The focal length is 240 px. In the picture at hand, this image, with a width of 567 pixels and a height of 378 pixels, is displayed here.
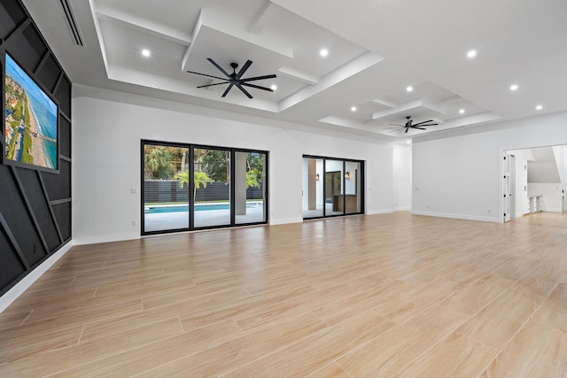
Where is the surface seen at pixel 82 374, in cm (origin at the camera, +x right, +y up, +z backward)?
(-123, -114, -149)

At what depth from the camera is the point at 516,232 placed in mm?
6070

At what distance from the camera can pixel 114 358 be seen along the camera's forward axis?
1637mm

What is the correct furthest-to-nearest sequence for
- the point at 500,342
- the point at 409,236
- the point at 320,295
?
1. the point at 409,236
2. the point at 320,295
3. the point at 500,342

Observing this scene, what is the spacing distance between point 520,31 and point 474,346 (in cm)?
395

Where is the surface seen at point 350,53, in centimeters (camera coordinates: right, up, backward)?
(115, 234, -420)

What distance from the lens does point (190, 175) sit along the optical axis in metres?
6.05

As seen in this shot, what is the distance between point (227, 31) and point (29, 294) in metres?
3.96

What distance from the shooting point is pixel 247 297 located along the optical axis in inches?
101

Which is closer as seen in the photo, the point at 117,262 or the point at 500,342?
the point at 500,342

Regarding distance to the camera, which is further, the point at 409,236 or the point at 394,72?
the point at 409,236

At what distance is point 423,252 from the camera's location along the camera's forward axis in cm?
421

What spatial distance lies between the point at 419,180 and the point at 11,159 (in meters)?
11.0

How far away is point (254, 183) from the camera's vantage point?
23.6 feet

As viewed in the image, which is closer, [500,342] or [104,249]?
[500,342]

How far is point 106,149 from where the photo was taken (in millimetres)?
5098

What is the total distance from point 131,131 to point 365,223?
673 centimetres

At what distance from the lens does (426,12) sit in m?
2.88

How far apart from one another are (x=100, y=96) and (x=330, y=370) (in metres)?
6.19

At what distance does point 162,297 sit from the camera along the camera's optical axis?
254 cm

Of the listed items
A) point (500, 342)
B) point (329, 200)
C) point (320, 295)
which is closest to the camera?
point (500, 342)

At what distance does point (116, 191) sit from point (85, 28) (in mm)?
3126

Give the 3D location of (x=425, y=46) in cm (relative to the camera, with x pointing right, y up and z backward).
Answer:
(208, 209, -357)
